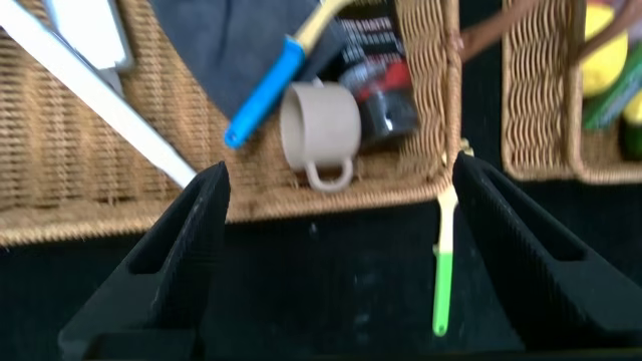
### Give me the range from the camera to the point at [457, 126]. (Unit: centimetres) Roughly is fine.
about 21 cm

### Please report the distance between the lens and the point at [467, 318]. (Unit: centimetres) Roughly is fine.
about 30 cm

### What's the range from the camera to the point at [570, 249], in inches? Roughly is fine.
about 3 in

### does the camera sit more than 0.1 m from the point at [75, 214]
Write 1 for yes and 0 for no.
1

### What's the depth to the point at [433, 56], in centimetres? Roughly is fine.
about 22 cm

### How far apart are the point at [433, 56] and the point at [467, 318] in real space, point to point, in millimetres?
about 240 mm

